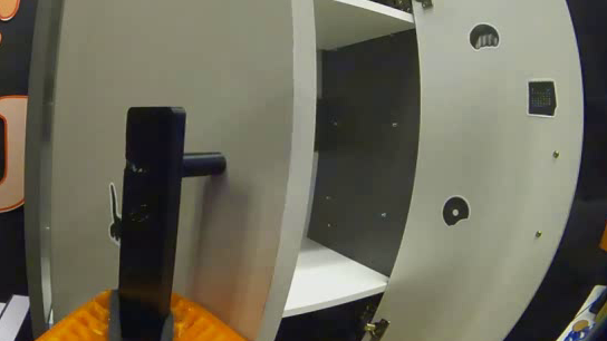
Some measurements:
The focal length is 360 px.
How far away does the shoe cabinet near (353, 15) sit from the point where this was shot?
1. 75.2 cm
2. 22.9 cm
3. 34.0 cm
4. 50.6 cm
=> 4. 50.6 cm
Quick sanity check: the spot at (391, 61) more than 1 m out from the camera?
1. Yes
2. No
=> 2. No
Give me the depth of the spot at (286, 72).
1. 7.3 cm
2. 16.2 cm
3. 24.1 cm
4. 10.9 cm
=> 4. 10.9 cm
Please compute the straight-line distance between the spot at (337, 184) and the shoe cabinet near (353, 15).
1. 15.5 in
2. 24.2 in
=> 1. 15.5 in
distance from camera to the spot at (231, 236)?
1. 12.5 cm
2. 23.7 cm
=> 1. 12.5 cm
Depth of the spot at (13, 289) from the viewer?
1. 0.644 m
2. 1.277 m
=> 1. 0.644 m
